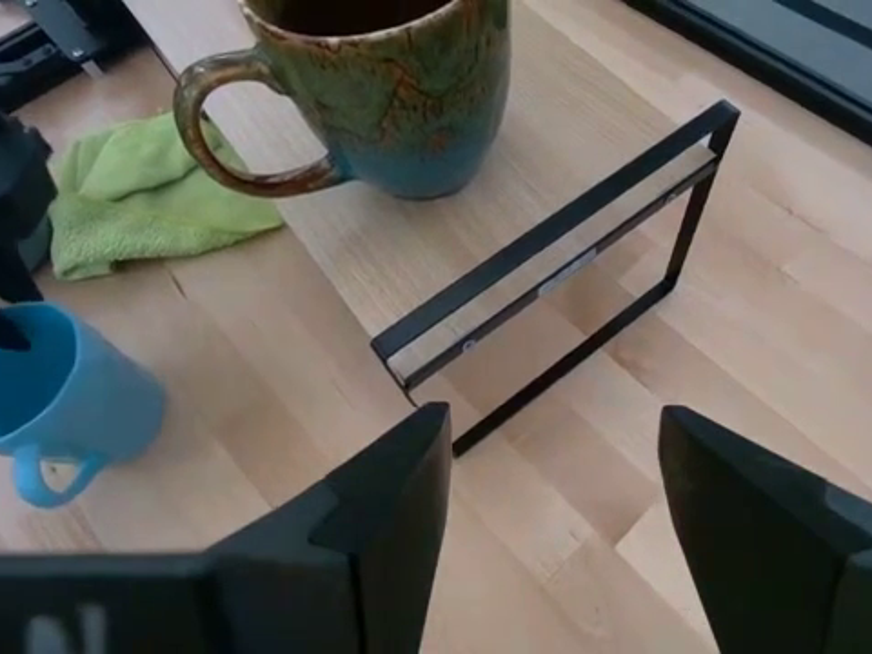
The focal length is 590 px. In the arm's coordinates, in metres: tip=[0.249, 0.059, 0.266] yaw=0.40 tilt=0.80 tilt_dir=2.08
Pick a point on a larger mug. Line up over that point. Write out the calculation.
Larger mug: pixel (391, 66)
Where the gripper would land: (580, 548)
Offset right in the image: about -0.057 m
Offset up in the image: about 0.137 m
Image right, in the arm's axes = (cos(yaw), sin(yaw)) = (cos(0.40), sin(0.40)) = (0.921, 0.389)
Image up, in the arm's axes = (-sin(yaw), cos(yaw)) = (-0.389, 0.921)
Move = offset right * image right + offset up * image up = -0.057 * (0.921, 0.389) + 0.137 * (-0.389, 0.921) = (-0.106, 0.104) m
Goal = tip + move = (0.249, 0.059) + (-0.106, 0.104) = (0.143, 0.163) m
Distance to move = sqrt((-0.106)^2 + 0.104^2) = 0.148 m
Lined up already (within 0.02 m)? 0.148 >= 0.02, so no
